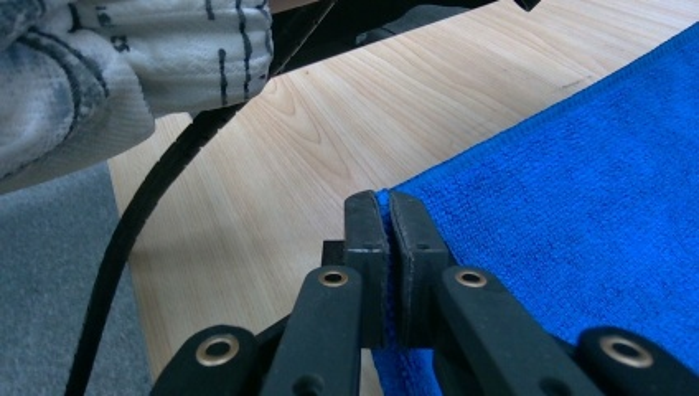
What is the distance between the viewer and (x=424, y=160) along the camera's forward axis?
22.4 centimetres

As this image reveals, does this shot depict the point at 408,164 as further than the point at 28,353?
No

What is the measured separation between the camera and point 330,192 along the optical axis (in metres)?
0.211

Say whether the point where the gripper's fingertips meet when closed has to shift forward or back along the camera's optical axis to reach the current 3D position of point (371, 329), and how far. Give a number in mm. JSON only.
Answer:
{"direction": "back", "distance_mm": 34}

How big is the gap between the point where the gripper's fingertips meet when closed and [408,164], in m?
0.117

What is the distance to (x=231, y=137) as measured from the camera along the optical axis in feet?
0.825

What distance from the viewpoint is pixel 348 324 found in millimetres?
58

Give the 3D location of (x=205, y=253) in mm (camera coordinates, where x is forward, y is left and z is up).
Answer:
(187, 75, -29)

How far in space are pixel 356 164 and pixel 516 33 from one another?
8.82 inches

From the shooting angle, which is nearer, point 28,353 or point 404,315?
point 404,315

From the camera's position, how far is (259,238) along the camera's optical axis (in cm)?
19.1

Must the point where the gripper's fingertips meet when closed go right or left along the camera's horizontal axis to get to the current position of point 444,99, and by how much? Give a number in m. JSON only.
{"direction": "right", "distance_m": 0.062}

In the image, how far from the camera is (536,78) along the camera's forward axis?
0.277 meters

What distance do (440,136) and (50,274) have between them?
1.113 m

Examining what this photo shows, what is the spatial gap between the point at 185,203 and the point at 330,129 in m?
0.106

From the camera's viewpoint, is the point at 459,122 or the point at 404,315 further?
the point at 459,122

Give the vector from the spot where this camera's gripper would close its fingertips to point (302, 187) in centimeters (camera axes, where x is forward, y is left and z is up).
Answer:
(10.3, 3.7, 1.3)

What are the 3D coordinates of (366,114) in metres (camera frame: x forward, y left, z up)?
(0.260, -0.013, 0.060)

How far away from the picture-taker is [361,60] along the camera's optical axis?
1.029 feet

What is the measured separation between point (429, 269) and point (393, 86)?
231mm

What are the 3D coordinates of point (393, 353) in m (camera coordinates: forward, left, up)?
(0.085, -0.011, -0.037)

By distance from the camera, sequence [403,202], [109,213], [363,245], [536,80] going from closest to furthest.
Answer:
[363,245]
[403,202]
[536,80]
[109,213]

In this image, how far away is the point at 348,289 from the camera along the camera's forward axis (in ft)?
0.220

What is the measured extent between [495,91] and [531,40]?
3.78 inches

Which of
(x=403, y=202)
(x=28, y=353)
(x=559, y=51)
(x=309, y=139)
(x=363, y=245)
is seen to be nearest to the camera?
(x=363, y=245)

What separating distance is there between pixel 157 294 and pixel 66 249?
105.7 cm

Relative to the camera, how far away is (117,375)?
757 mm
